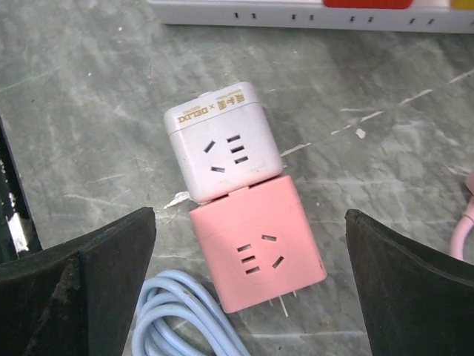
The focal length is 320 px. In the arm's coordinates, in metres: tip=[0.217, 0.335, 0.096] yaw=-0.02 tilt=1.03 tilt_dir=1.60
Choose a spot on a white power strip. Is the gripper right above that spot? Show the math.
White power strip: pixel (429, 16)
Going straight down, the gripper lands at: (253, 218)
Gap right in the image ≈ 0.117 m
Gap up in the image ≈ 0.138 m
Image right, in the arm's axes = (cos(yaw), sin(yaw)) = (cos(-0.02), sin(-0.02)) = (1.000, -0.020)
Image up, in the arm's axes = (-sin(yaw), cos(yaw)) = (0.020, 1.000)
Move = gap right × image right + gap up × image up = 0.117 × (1.000, -0.020) + 0.138 × (0.020, 1.000) = (0.120, 0.136) m
New position = tip + move = (0.217, 0.335) + (0.120, 0.136) = (0.337, 0.471) m
Length of the move = √(0.120² + 0.136²) = 0.181 m
Lined up (within 0.02 m)? 0.181 ≥ 0.02, so no
